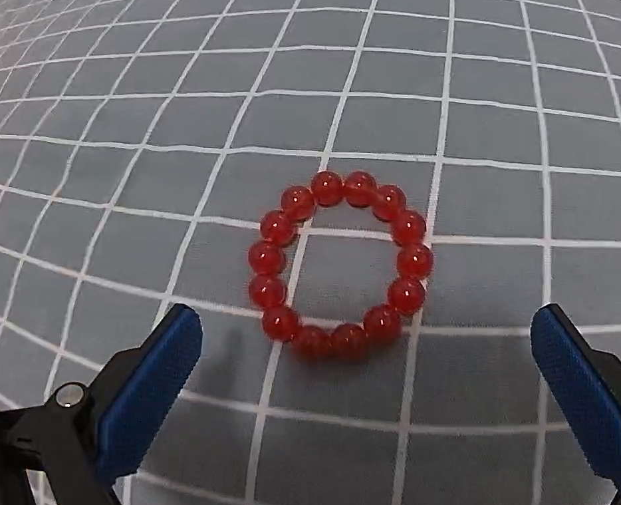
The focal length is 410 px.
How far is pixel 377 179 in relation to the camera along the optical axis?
0.17 metres

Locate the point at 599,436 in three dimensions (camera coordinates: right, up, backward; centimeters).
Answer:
(5.7, -4.1, -6.4)

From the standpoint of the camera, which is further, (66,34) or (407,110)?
(66,34)

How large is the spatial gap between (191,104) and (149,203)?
0.201 feet

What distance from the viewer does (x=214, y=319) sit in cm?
15.5

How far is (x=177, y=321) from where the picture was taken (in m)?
0.11

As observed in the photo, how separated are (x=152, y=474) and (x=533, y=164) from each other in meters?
0.20

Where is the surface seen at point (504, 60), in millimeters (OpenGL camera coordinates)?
(104, 103, -187)

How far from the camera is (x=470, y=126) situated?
6.76 inches

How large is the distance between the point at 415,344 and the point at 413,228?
44 mm

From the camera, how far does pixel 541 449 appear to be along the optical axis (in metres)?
0.12

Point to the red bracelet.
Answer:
[341,266]

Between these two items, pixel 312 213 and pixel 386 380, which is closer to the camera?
pixel 386 380

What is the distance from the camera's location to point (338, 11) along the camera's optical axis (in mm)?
220

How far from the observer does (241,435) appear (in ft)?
0.45

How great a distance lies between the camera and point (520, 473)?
0.12 metres

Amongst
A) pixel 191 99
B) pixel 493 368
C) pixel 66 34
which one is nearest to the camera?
pixel 493 368

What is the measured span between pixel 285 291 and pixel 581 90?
18.3 cm
